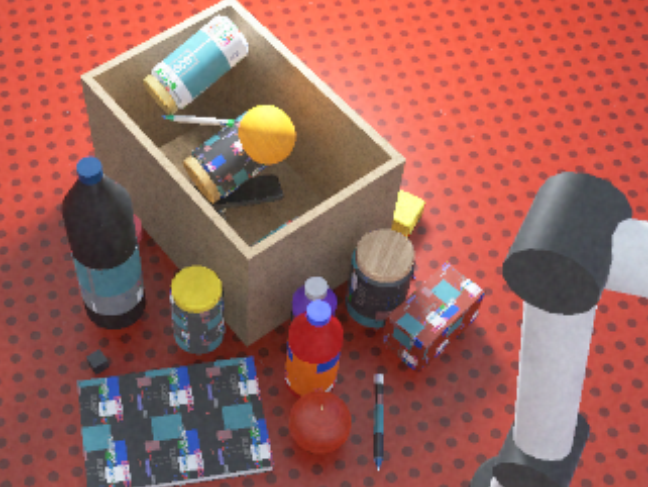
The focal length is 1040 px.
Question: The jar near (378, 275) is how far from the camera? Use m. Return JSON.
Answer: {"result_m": 1.37}

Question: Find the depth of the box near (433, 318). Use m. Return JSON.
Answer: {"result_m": 1.41}

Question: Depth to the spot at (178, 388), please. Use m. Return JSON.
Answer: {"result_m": 1.39}

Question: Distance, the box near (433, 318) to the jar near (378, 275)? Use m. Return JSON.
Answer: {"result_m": 0.10}

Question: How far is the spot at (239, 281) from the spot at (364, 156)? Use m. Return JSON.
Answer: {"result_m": 0.25}

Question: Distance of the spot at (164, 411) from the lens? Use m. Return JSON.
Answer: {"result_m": 1.37}

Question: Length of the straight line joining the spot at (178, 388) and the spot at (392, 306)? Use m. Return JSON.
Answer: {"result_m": 0.31}

